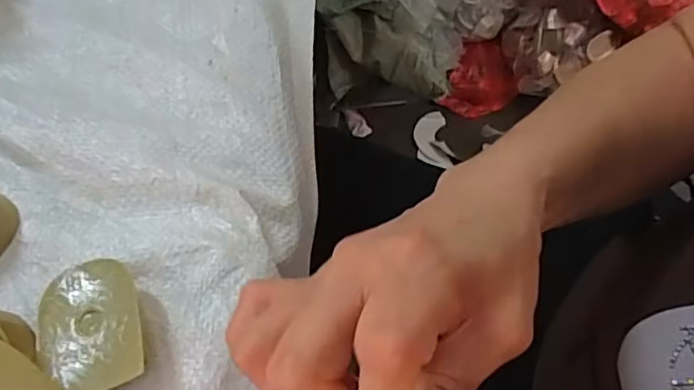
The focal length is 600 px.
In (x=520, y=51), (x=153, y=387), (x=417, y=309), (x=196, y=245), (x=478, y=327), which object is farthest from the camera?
(x=520, y=51)

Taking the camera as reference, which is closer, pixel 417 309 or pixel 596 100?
pixel 417 309

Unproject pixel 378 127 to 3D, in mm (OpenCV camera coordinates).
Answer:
(61, -131, 1161)

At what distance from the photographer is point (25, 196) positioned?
286mm

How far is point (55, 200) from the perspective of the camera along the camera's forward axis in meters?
0.285

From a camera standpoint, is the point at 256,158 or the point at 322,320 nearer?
the point at 322,320

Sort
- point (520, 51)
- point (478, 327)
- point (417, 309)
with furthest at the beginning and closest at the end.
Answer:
point (520, 51)
point (478, 327)
point (417, 309)

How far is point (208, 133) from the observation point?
308mm

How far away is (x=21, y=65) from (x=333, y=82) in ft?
2.326

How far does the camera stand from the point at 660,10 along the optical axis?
0.997 metres

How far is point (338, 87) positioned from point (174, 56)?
0.704 metres

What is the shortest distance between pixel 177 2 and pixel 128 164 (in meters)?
0.110

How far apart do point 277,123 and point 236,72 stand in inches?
1.44

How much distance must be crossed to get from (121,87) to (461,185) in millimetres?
191

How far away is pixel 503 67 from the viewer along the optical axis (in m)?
1.166

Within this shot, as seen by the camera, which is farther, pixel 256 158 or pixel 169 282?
pixel 256 158

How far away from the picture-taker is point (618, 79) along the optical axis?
28.5cm

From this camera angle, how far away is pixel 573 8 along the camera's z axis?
1.085 m

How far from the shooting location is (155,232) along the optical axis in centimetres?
27.7

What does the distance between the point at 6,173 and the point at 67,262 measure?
0.192 feet

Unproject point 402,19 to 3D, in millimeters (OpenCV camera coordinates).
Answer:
(91, -289, 988)

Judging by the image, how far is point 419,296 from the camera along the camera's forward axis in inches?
6.51

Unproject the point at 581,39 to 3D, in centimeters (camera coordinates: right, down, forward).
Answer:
(41.0, -27.3, 105.4)
